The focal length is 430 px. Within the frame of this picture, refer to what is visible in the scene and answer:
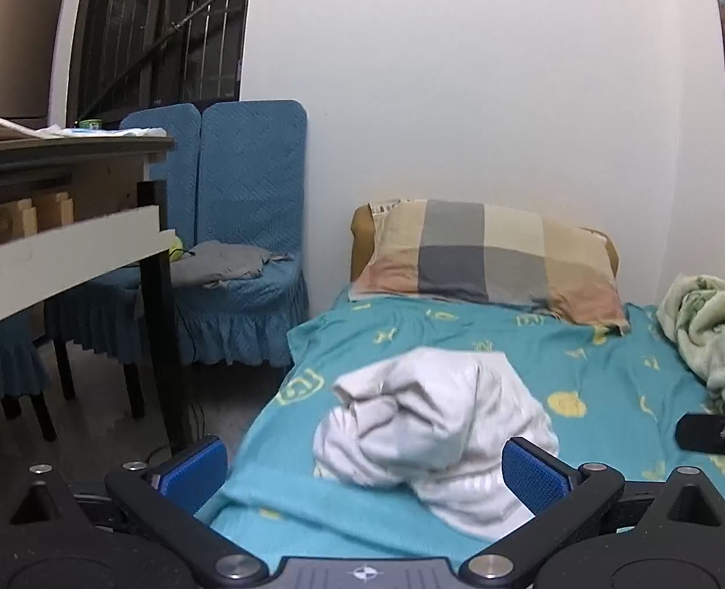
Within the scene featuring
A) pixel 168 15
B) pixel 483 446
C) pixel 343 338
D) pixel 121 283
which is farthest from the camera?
pixel 168 15

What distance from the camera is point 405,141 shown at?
1329 millimetres

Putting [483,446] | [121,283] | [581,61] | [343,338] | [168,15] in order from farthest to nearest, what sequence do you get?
[168,15]
[581,61]
[121,283]
[343,338]
[483,446]

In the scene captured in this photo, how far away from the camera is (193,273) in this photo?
1.054m

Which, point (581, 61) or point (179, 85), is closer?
point (581, 61)

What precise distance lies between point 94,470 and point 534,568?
119.1cm

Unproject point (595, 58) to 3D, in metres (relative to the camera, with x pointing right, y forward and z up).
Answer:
(0.777, 1.153, 0.828)

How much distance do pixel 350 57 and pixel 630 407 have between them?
127.4cm

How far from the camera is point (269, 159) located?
134.9 cm

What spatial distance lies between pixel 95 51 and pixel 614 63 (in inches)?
81.37

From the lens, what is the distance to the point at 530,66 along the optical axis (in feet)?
3.948

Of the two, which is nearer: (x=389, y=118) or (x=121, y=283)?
(x=121, y=283)

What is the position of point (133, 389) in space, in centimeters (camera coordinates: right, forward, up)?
(-67.8, 112.5, -26.6)

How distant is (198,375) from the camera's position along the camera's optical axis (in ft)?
4.504

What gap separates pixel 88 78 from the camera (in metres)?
1.462

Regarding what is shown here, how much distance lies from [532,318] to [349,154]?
79.9 centimetres

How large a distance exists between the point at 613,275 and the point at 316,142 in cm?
101.9

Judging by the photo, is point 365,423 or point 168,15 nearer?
point 365,423

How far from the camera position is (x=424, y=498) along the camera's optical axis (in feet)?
1.262

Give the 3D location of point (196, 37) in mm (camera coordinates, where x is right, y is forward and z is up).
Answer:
(-646, 1394, 1032)

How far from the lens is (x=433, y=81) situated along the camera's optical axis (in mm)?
1265

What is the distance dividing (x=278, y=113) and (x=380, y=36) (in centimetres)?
42.4

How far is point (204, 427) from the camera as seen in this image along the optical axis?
1123 mm
